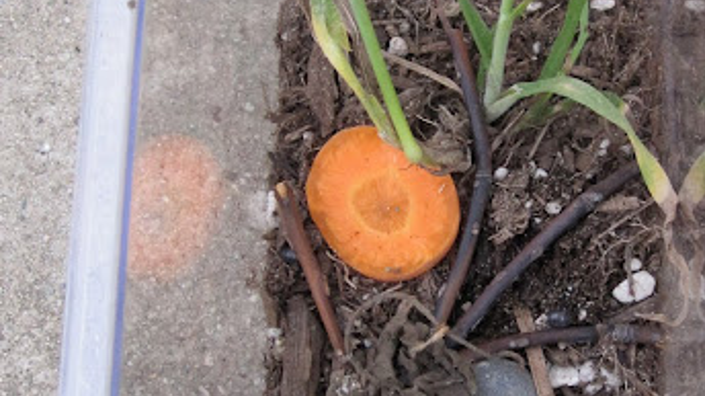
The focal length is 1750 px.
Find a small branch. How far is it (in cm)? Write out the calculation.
Pixel: (480, 177)
Edges: (439, 5), (439, 329)
Apparent size = 329 - 5 = 324 px
Actual size ≈ 7.2 cm
Distance = focal length * actual size / apparent size = 1750 * 7.2 / 324 = 38.9 cm
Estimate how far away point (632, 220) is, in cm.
39.3
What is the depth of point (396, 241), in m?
0.383
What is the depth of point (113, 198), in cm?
37.2
